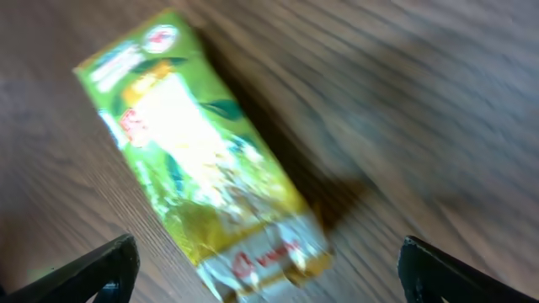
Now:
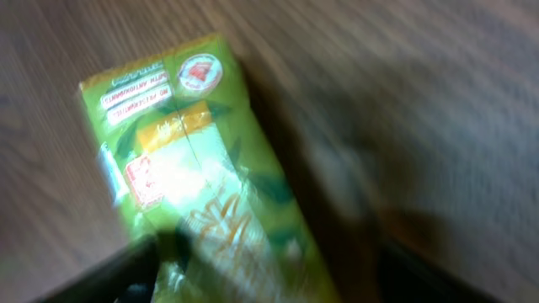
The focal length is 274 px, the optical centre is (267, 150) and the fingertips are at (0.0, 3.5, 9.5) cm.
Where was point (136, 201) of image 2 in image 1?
[135, 147]
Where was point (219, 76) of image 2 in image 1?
[175, 38]
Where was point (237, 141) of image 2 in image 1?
[197, 82]
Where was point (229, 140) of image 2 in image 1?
[190, 82]
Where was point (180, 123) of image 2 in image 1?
[151, 78]
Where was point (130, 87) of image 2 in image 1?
[111, 62]
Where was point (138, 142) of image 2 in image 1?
[125, 101]
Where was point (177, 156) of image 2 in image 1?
[154, 102]
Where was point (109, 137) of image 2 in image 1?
[104, 103]
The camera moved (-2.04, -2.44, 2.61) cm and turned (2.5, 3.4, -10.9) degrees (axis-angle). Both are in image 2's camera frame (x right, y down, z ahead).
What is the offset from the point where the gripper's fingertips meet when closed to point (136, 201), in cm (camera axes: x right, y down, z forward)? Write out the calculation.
In image 1: (135, 147)
Lens distortion: small
Without the rotation = (135, 147) rotated by (-2.5, -3.4, 10.9) degrees = (117, 132)
Parallax in y = 132 − 201 = -69 px
Pixels from centre = 132 − 150 = -18 px
Depth = (focal length × move down − pixels from centre × move ahead) / parallax = (274 × (-2.44) − (-18) × 2.61) / (-69) = (-668.56 − (-46.98)) / (-69) = -621.58 / (-69) = 9.0 cm
Right of the camera = (x − centre x) × depth / focal length = (136 − 267) × 9.0 / 274 = -4.3 cm
Down from the camera = (y − centre y) × depth / focal length = (201 − 150) × 9.0 / 274 = 1.7 cm
Offset = (right, down, depth) − fingertips = (-4.3, 1.7, 9.0) − (0.0, 3.5, 9.5) = (-4.3, -1.8, -0.5) cm
Is that point where the fingertips would close? no
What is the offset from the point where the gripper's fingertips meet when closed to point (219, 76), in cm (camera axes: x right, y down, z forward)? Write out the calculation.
In image 1: (175, 38)
Lens distortion: small
Without the rotation = (175, 38) rotated by (-2.5, -3.4, 10.9) degrees = (180, 33)
Parallax in y = 33 − 76 = -43 px
Pixels from centre = 33 − 150 = -117 px
Depth = (focal length × move down − pixels from centre × move ahead) / parallax = (274 × (-2.44) − (-117) × 2.61) / (-43) = (-668.56 − (-305.37)) / (-43) = -363.19 / (-43) = 8.4 cm
Right of the camera = (x − centre x) × depth / focal length = (219 − 267) × 8.4 / 274 = -1.5 cm
Down from the camera = (y − centre y) × depth / focal length = (76 − 150) × 8.4 / 274 = -2.3 cm
Offset = (right, down, depth) − fingertips = (-1.5, -2.3, 8.4) − (0.0, 3.5, 9.5) = (-1.5, -5.8, -1.1) cm
Is that point where the fingertips would close? no
